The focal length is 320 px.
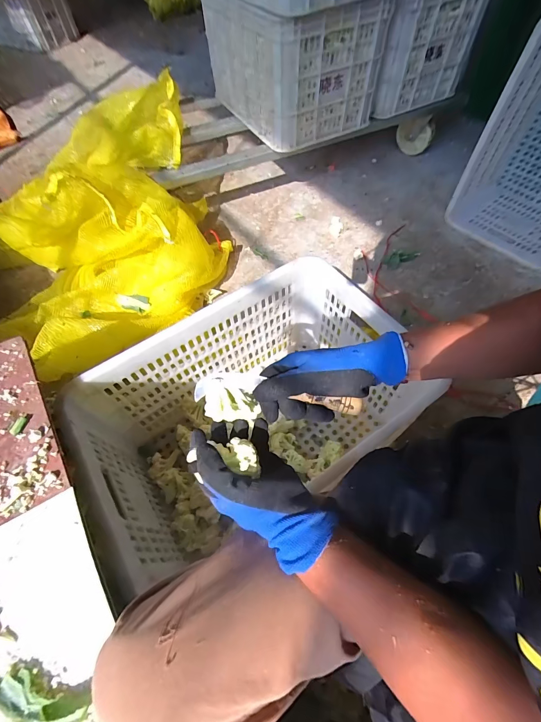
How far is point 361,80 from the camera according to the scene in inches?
33.15

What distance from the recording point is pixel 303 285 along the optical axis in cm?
66.7

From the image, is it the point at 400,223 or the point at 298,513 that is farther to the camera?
the point at 400,223

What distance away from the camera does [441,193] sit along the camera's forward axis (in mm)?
1136

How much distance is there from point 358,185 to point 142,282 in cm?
88.2

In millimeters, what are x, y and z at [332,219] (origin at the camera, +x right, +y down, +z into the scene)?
(215, -489, 1110)

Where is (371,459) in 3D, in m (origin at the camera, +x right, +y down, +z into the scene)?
(0.105, 0.102, 0.333)

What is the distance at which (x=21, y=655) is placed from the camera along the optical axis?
287mm

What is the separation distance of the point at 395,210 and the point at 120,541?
1.252 metres

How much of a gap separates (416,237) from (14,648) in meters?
1.269

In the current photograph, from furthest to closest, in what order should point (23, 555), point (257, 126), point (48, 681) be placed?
point (257, 126)
point (23, 555)
point (48, 681)

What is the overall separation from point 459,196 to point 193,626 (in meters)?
1.230

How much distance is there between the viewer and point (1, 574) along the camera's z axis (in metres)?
0.323

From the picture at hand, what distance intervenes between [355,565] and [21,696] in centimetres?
29.8

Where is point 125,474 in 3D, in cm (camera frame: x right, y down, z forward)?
(-26.0, 20.3, 57.5)

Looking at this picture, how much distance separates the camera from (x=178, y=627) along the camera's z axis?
237mm

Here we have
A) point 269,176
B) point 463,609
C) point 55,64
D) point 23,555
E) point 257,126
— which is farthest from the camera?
point 55,64

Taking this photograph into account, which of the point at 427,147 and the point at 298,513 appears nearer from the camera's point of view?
the point at 298,513

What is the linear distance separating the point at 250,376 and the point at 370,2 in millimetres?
835

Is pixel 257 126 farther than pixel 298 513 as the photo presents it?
Yes

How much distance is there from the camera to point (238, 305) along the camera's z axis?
24.02 inches

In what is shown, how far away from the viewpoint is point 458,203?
1026 millimetres

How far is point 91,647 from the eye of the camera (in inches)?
11.44
